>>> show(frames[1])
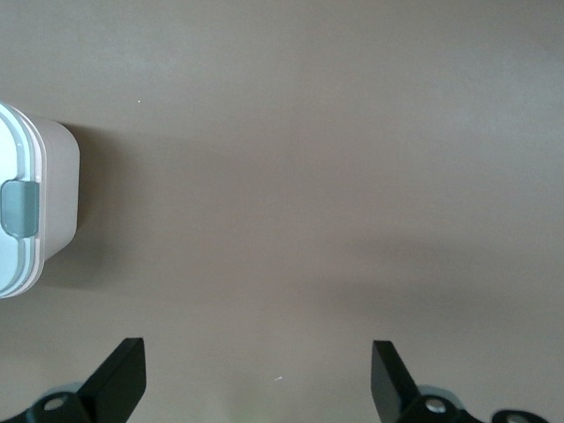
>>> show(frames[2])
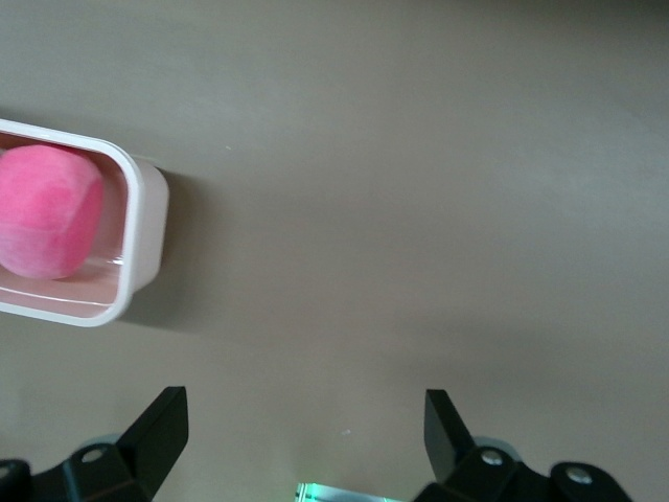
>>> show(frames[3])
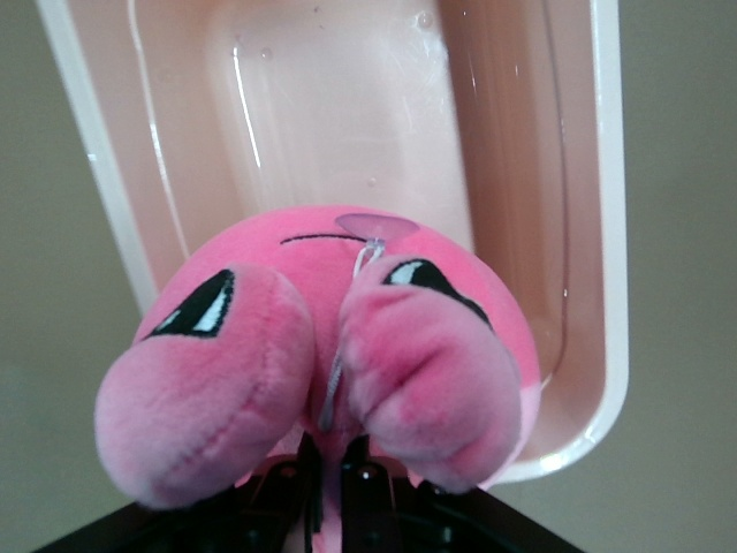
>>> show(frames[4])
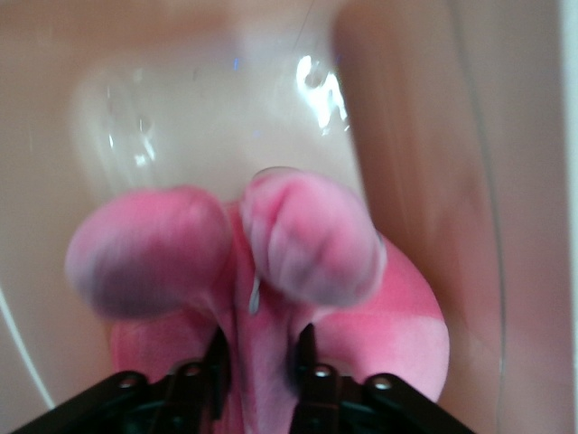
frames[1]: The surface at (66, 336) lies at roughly 25.3 in from the camera.
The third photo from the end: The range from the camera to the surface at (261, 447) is 27.0 in.
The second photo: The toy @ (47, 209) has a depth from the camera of 19.4 in.
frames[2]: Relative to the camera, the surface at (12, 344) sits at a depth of 26.6 in.
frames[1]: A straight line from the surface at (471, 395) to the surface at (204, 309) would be 19.1 in long.
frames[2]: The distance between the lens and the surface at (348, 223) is 24.5 in.
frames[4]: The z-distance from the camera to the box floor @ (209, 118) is 8.9 in.
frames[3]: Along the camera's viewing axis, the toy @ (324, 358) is 4.7 in out.
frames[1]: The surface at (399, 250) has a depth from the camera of 24.0 in.
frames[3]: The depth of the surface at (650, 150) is 13.6 in.
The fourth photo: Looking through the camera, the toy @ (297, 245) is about 6.3 in away.
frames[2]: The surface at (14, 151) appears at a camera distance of 20.1 in.
